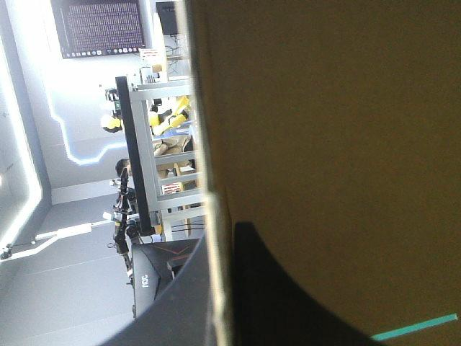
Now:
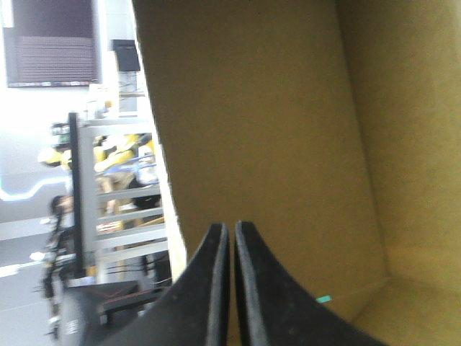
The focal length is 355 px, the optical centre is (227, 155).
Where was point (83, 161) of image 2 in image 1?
[136, 126]
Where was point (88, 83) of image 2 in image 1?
[137, 49]
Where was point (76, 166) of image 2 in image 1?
[130, 130]
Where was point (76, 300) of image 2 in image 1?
[146, 256]
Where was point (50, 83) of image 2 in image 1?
[101, 52]
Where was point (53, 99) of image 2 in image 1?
[107, 67]
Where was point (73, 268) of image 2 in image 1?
[140, 226]
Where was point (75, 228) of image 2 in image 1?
[136, 190]
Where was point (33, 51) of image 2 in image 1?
[83, 21]
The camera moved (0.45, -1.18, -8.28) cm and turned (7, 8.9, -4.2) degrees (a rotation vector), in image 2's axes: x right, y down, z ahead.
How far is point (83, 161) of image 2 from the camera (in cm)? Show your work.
Match in image 1: (136, 126)
Lens distortion: small
Without the rotation = (136, 126) rotated by (-7, -8.9, 4.2) degrees = (76, 160)
Disparity in x = 76 - 83 = -7 px, too small to triangulate
Depth by eye ≈ 187.9 cm
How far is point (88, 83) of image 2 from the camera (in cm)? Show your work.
Match in image 1: (137, 49)
Lens distortion: small
Without the rotation = (137, 49) rotated by (-7, -8.9, 4.2) degrees = (86, 82)
Disparity in x = 86 - 88 = -2 px, too small to triangulate
Depth by eye ≈ 496.4 cm
